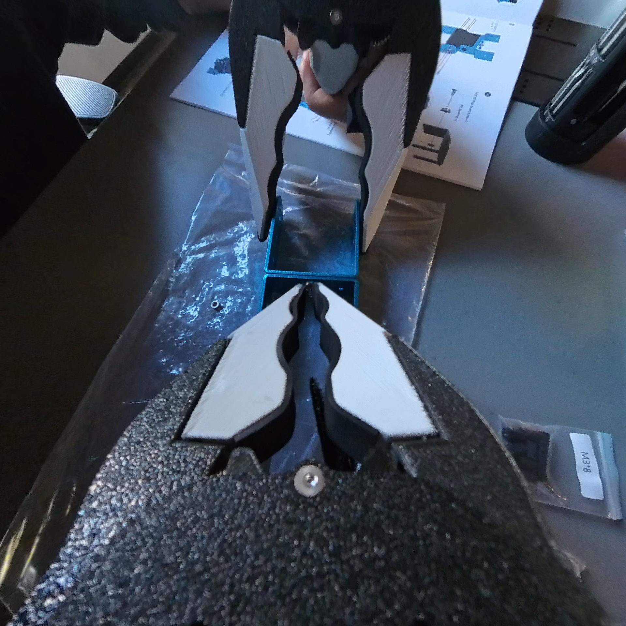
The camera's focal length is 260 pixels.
distance from camera to the black cylinder at pixel (582, 101)? 17.8 centimetres
How far is the printed instruction sheet at pixel (474, 84) from where the picture was taken? 23.5 centimetres
how far is it the surface at (479, 30) to the printed instruction sheet at pixel (474, 84) 7.1 centimetres
How far from the surface at (19, 70) is the black cylinder at pixel (582, 101)? 40.3 centimetres
How far is the surface at (590, 178) away from the surface at (544, 351)? 15.2 centimetres
Verify: the surface at (19, 70) has smaller depth from the camera than the surface at (421, 329). nope
For my depth test, please say which of the surface at (577, 320) and the surface at (82, 493) is the farther object. the surface at (577, 320)
i need the depth for the surface at (479, 30) 25.1 centimetres
